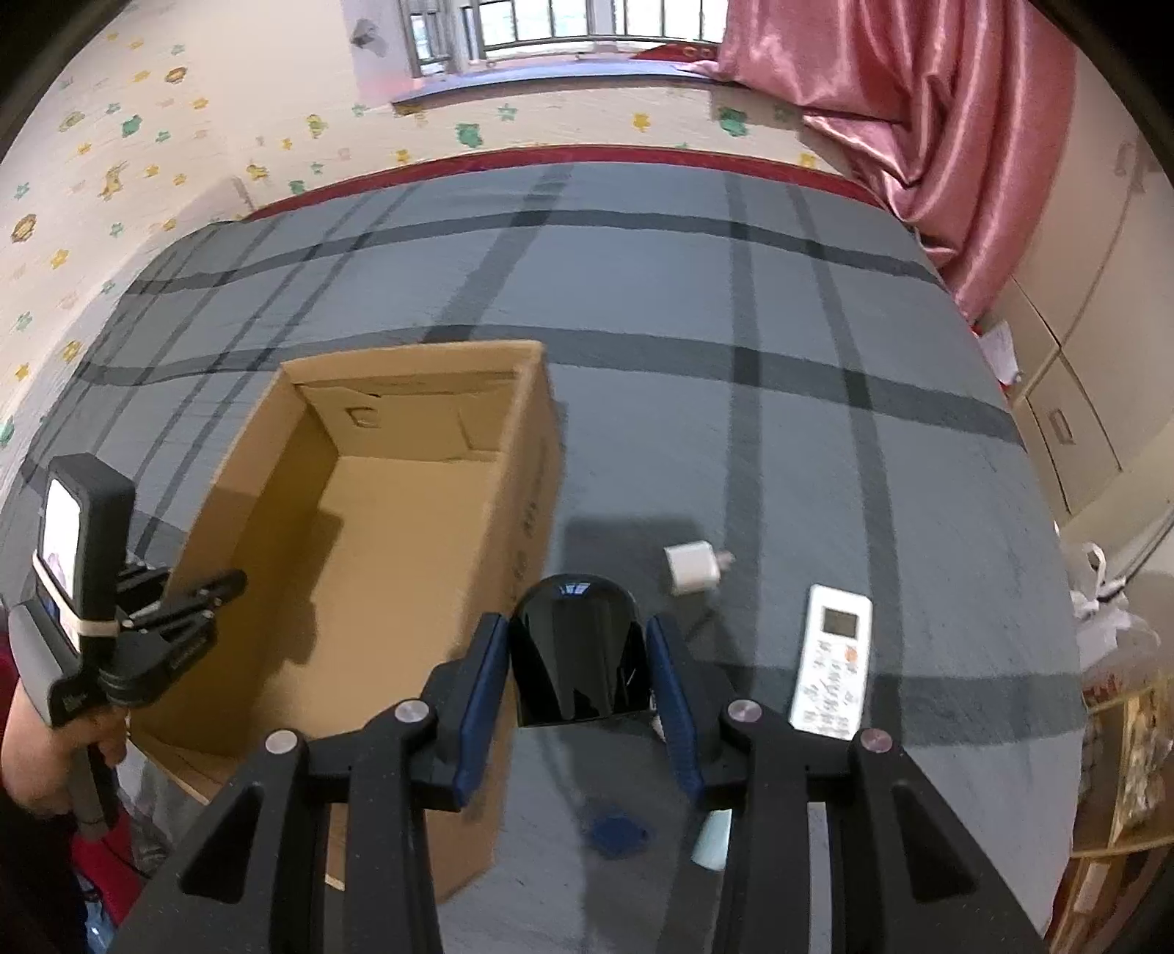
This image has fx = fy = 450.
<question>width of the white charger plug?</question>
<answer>A grasp on the white charger plug requires a jaw opening of about 0.033 m.</answer>
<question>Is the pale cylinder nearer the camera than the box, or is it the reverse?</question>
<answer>The nearer to the camera, of the pale cylinder and the box, is the pale cylinder.</answer>
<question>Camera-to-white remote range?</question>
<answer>The white remote sits 0.239 m from the camera.</answer>
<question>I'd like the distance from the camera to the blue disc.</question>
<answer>The distance from the camera to the blue disc is 0.209 m.</answer>
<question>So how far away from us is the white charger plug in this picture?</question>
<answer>The distance from the camera to the white charger plug is 0.276 m.</answer>
